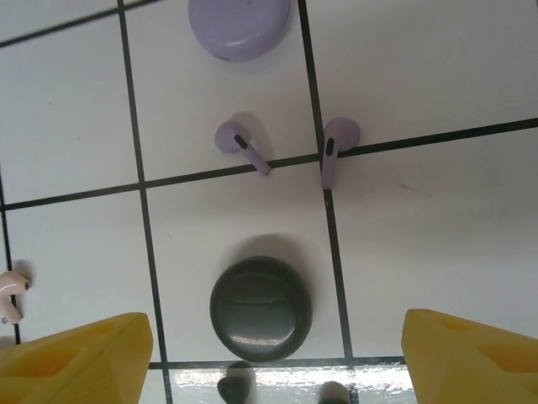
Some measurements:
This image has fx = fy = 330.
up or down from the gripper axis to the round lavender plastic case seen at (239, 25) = up
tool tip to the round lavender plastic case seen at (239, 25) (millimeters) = 129
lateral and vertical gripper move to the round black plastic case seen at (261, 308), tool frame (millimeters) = left: 6, down: 38
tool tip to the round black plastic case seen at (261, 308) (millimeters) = 61
